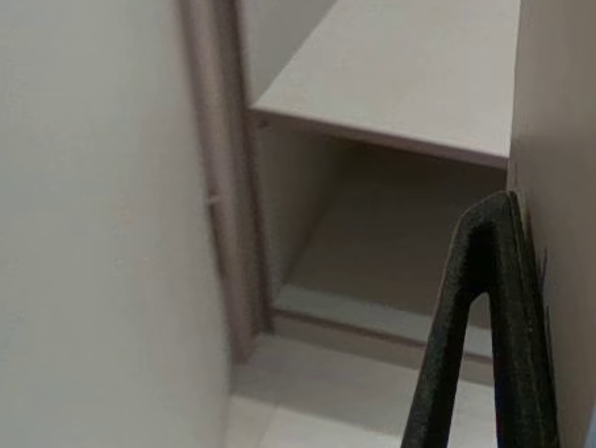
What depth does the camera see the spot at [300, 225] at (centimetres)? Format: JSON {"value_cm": 124.9}
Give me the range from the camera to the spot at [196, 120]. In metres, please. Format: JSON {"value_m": 0.954}
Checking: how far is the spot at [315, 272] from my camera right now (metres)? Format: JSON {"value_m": 1.260}
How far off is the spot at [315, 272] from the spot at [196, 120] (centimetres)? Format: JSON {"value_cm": 37.8}
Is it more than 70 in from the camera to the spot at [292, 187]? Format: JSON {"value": false}
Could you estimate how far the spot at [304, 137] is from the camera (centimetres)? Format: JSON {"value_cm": 117.7}
